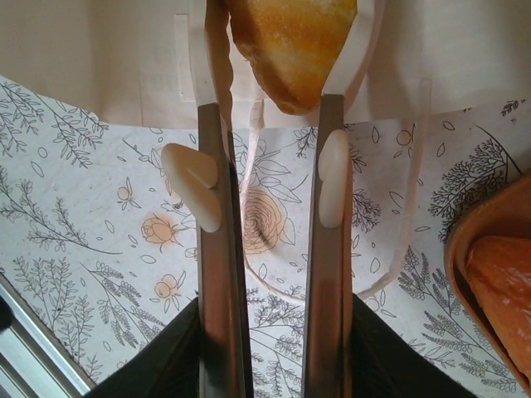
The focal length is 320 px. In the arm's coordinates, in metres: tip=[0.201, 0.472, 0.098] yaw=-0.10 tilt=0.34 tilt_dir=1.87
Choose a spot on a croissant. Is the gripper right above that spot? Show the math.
Croissant: pixel (290, 39)
Going straight down, the gripper lands at: (273, 310)
Error right in the image ≈ 0.004 m
Error up in the image ≈ 0.085 m
Image right, in the arm's axes = (cos(yaw), sin(yaw)) = (cos(-0.10), sin(-0.10)) = (0.995, -0.100)
Image up, in the arm's axes = (-sin(yaw), cos(yaw)) = (0.100, 0.995)
Move = error right × image right + error up × image up = 0.004 × (0.995, -0.100) + 0.085 × (0.100, 0.995) = (0.012, 0.084) m
Target = tip + move = (0.201, 0.472) + (0.012, 0.084) = (0.213, 0.556) m
Distance to move = √(0.012² + 0.084²) = 0.085 m
Lined up (within 0.02 m)? 0.085 ≥ 0.02, so no
